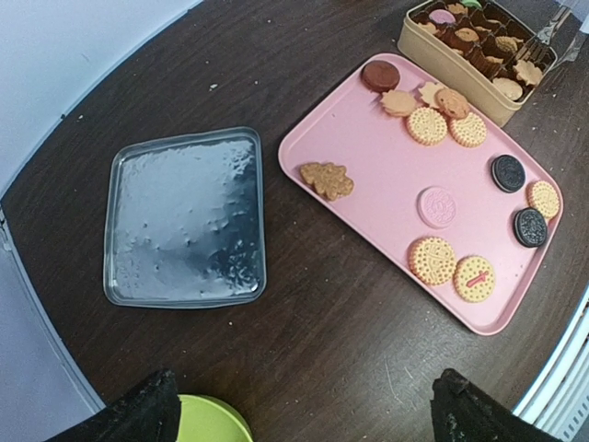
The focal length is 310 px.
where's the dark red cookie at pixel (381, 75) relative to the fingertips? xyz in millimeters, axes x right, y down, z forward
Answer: (92, -235, 233)
